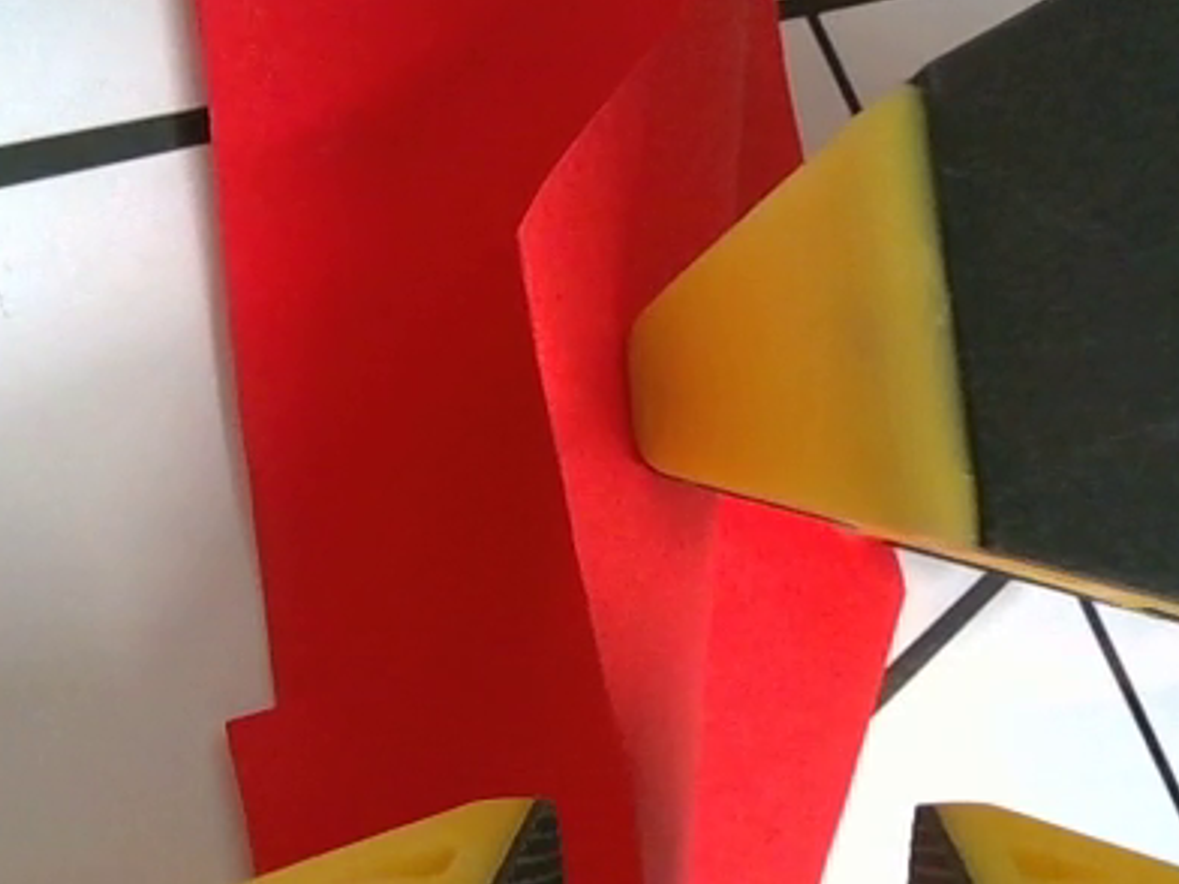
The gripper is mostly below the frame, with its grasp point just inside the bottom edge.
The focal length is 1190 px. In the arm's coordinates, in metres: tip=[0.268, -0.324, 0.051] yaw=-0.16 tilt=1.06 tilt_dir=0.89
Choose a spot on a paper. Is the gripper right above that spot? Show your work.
Paper: at (410, 296)
Spot straight below the gripper: (465, 868)
Gap right in the picture: about -0.015 m
Gap up in the picture: about 0.060 m
Picture right, in the arm's axes = (cos(yaw), sin(yaw)) = (cos(-0.16), sin(-0.16)) = (0.987, -0.159)
Picture up, in the arm's axes = (-sin(yaw), cos(yaw)) = (0.159, 0.987)
Move = gap right * picture right + gap up * picture up = -0.015 * (0.987, -0.159) + 0.060 * (0.159, 0.987) = (-0.005, 0.062) m
New position = tip + move = (0.268, -0.324) + (-0.005, 0.062) = (0.263, -0.262) m
Distance to move = sqrt((-0.005)^2 + 0.062^2) = 0.062 m
Lined up (within 0.02 m)? 0.062 >= 0.02, so no
